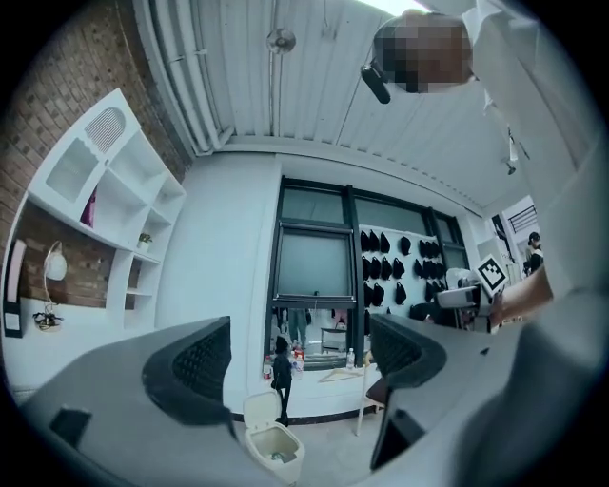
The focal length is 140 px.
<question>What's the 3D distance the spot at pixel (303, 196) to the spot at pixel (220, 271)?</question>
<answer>141.8 cm</answer>
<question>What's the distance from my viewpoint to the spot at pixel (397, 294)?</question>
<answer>153.2 cm</answer>
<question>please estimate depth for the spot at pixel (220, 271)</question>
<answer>106.1 cm</answer>
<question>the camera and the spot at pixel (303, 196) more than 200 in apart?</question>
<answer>no</answer>
